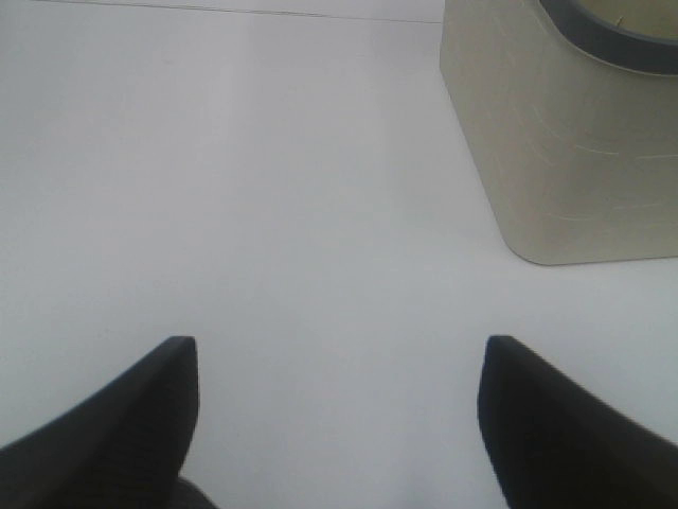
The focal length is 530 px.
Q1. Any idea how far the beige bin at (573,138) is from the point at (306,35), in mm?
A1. 418

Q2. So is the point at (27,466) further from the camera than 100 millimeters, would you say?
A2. No

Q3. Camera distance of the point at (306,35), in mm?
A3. 652

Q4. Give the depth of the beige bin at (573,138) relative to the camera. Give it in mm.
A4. 326

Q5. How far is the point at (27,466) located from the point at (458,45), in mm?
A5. 511

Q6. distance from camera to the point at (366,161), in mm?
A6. 513

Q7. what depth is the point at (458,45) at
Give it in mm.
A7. 508

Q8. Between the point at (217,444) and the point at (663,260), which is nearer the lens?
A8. point at (217,444)

